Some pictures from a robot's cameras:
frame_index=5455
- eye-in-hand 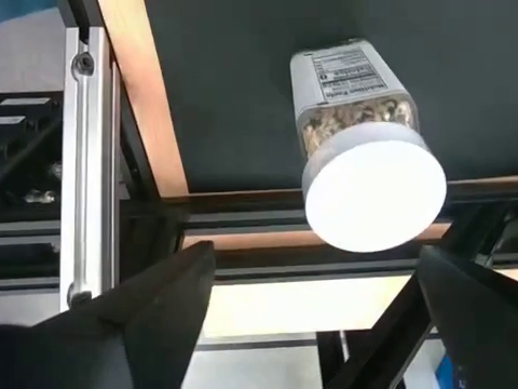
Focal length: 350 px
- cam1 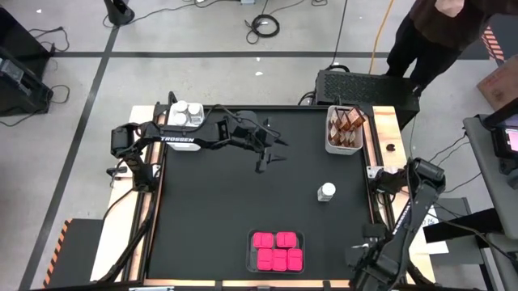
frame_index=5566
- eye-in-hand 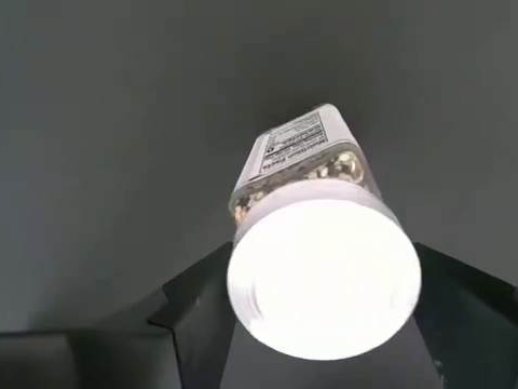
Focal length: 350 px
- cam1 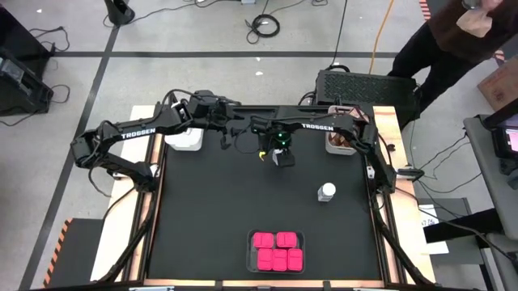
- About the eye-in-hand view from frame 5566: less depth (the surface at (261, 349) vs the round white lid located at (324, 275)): the round white lid located at (324, 275)
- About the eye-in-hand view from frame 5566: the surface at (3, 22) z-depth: 16.7 cm
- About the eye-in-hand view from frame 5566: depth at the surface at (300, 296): 8.0 cm
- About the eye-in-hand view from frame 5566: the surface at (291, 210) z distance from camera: 7.5 cm
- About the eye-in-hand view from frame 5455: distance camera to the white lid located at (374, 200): 10.8 cm
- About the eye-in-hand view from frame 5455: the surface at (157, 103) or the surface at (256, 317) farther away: the surface at (256, 317)
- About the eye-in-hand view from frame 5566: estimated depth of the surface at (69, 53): 16.9 cm
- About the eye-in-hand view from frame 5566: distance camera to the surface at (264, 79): 16.4 cm
